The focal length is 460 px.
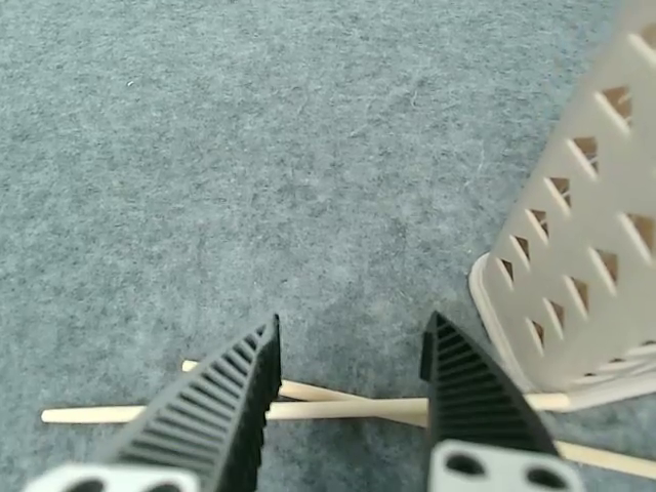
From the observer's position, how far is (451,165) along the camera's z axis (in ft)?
0.72

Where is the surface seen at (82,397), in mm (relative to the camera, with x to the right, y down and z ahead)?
(-87, 57, 172)

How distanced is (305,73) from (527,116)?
0.374ft

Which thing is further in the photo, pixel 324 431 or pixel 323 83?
pixel 323 83

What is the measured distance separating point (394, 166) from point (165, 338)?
125 mm

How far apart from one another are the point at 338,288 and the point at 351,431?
0.178 ft

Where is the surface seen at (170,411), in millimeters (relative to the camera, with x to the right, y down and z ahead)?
(-29, 33, 90)

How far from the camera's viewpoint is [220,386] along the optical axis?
98 millimetres

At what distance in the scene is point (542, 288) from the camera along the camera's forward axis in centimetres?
14.5

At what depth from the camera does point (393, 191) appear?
21.2 centimetres

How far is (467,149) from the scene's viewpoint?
22.5 centimetres

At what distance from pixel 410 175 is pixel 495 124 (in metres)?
0.06

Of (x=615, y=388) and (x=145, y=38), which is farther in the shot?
(x=145, y=38)

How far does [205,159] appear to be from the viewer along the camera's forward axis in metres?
0.21

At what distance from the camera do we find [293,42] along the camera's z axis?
0.812ft

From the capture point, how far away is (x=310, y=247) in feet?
0.65

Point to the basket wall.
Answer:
[575,265]
